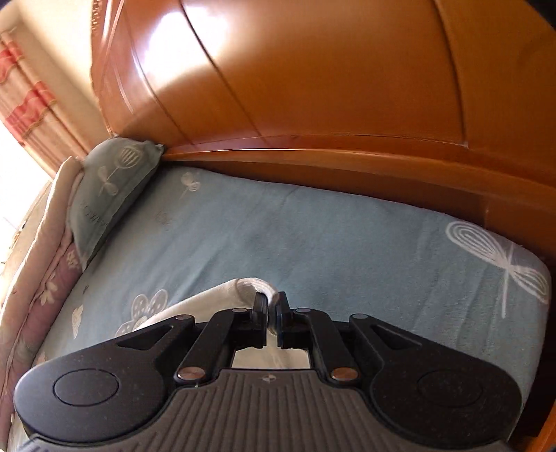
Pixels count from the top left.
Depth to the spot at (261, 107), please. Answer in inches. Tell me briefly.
The camera is separated from the spot at (261, 107) by 11 inches.
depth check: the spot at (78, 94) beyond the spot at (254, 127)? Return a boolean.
True
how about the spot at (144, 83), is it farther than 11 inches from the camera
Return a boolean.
True
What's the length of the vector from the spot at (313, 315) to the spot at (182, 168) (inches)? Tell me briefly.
The spot at (182, 168) lies at a distance from the spot at (313, 315) of about 27 inches.
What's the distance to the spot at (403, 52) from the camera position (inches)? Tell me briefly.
Along the camera's viewing axis, the spot at (403, 52) is 5 inches out.
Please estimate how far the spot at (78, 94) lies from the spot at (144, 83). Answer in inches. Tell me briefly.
Taking depth into account, the spot at (78, 94) and the spot at (144, 83) are 83 inches apart.
